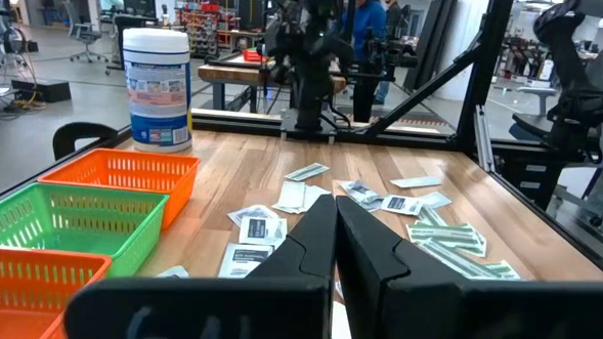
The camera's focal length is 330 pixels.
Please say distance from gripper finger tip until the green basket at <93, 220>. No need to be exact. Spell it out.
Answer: Three hundred seventy millimetres
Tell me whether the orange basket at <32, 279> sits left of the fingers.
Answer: Yes
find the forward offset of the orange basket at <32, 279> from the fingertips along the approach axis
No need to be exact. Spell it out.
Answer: One hundred eighteen millimetres
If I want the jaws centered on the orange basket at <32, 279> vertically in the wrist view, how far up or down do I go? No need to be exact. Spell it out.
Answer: Down one hundred twenty-six millimetres
